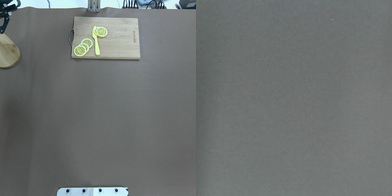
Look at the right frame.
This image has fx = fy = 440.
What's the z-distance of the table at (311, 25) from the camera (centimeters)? approx. 38.5 cm
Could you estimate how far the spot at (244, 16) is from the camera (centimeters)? approx. 38.0 cm
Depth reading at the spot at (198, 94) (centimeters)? approx. 37.4 cm
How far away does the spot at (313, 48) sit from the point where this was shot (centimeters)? approx. 38.4 cm
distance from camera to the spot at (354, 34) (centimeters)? approx. 38.8 cm
